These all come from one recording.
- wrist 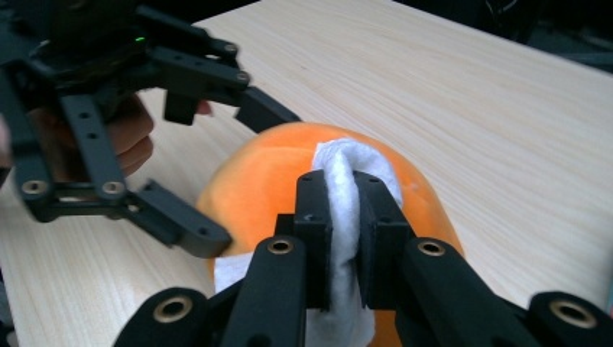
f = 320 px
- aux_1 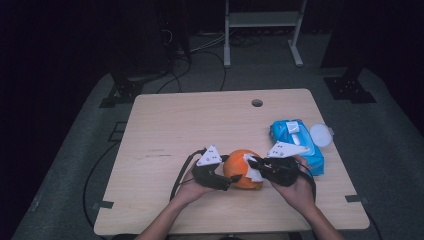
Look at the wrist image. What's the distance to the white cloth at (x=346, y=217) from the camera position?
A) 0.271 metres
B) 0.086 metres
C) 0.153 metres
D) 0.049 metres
B
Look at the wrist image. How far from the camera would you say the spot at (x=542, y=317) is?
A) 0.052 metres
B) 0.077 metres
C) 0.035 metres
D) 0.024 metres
A
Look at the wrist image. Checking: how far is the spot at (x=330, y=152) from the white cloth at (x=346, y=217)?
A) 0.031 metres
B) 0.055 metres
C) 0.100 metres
A
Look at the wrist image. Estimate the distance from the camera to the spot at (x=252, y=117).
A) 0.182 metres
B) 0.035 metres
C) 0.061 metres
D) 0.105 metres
A
